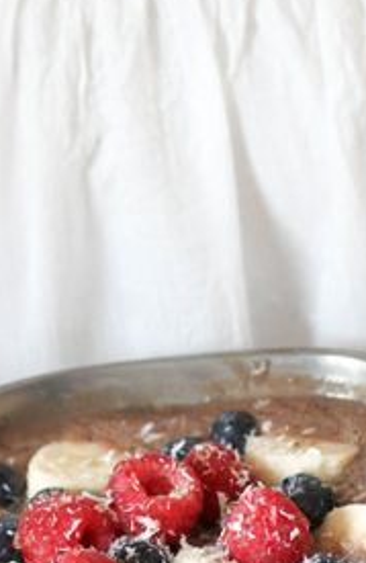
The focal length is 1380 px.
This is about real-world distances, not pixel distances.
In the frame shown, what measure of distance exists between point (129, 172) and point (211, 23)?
7cm

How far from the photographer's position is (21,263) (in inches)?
24.5

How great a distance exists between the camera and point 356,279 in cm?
59

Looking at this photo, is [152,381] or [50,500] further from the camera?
[152,381]

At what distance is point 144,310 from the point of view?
616mm

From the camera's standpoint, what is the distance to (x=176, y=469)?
1.69ft

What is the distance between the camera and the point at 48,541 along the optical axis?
19.0 inches

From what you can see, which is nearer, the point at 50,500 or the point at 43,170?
the point at 50,500

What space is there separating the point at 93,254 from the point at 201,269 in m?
0.05

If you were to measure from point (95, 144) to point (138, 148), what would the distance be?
21 millimetres

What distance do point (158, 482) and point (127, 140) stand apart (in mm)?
156

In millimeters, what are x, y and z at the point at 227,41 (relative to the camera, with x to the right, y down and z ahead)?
(19, -100, 589)

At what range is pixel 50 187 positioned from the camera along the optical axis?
597mm

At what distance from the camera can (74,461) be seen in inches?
22.0

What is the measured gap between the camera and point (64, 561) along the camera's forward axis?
18.2 inches

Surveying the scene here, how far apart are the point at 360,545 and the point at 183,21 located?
0.78 feet

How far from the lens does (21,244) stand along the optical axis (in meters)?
0.62

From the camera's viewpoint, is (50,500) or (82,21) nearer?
(50,500)

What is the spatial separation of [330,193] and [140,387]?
12 centimetres

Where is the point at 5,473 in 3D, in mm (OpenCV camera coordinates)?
(-73, 78, 561)

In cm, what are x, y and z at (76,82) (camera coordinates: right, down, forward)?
(-5, -8, 60)
